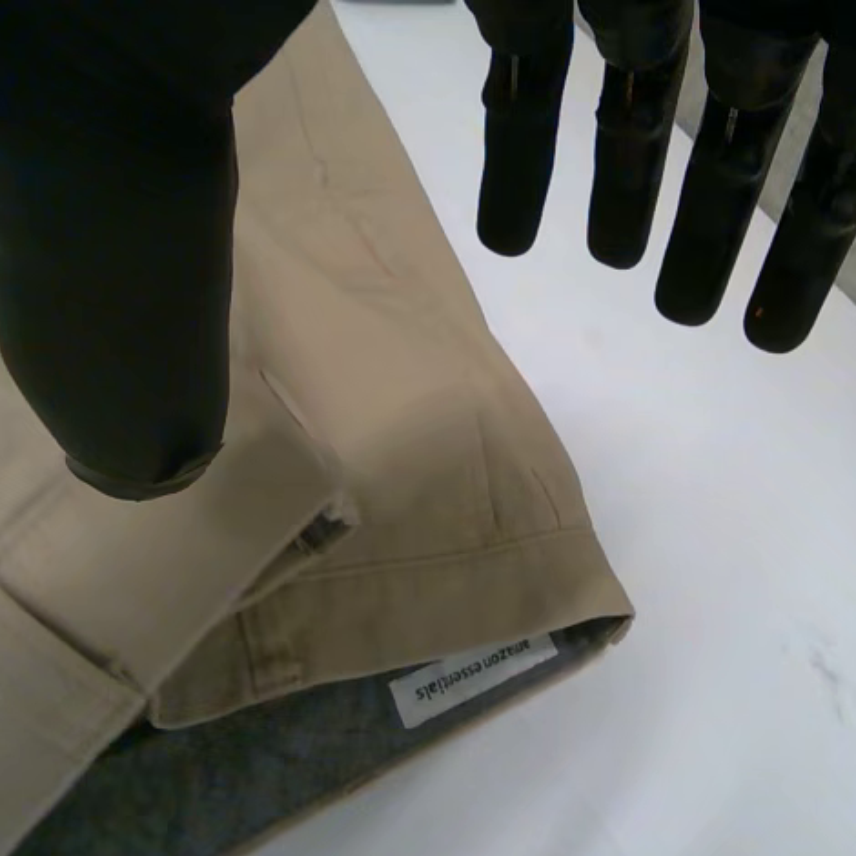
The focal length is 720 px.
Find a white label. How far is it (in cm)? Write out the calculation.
Location: (458, 678)
Opposite edges: (462, 652), (482, 691)
Apparent size = √((482 - 462)² + (691 - 652)²) = 44 px
Actual size ≈ 1.6 cm
Depth = focal length × actual size / apparent size = 720 × 1.6 / 44 = 26.2 cm
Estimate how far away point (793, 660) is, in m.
0.351
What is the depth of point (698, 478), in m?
0.397
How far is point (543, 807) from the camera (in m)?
0.254
